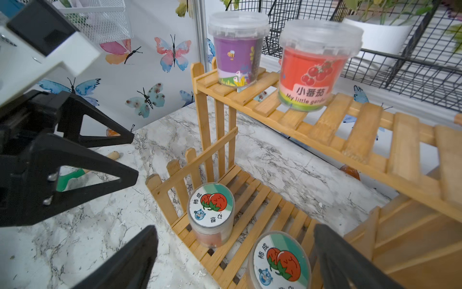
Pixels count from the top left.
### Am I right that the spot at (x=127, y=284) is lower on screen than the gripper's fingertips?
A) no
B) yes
B

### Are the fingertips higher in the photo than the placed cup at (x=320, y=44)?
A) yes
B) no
B

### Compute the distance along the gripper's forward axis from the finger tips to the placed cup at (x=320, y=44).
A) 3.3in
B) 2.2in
A

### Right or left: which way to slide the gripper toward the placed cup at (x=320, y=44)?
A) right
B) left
A

